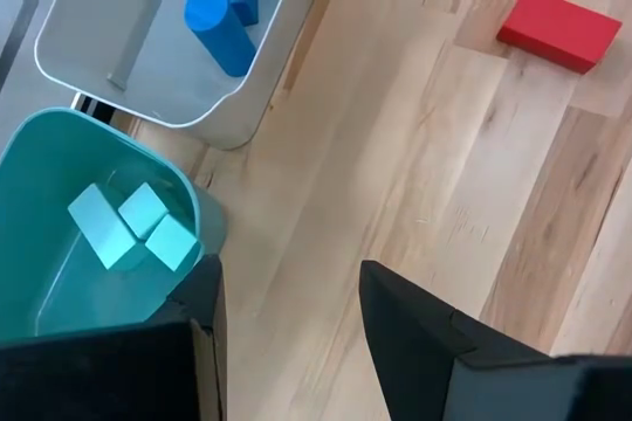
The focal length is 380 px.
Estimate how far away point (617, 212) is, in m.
0.226
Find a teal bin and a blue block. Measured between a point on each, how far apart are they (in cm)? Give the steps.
Teal bin: at (25, 285), depth ≈ 29.1 cm
Blue block: at (121, 252), depth ≈ 26.5 cm
Gap across the image ≈ 9.2 cm
Depth gap = 29.1 - 26.5 = 2.6 cm
Straight-line distance = √(gap across the image² + depth gap²) = √(9.2² + 2.6²) = 9.6 cm
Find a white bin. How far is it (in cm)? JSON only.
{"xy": [181, 92], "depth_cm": 30.0}
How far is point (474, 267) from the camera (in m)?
0.241
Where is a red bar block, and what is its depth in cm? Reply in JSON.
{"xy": [561, 30], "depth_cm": 23.1}
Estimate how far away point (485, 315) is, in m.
0.236
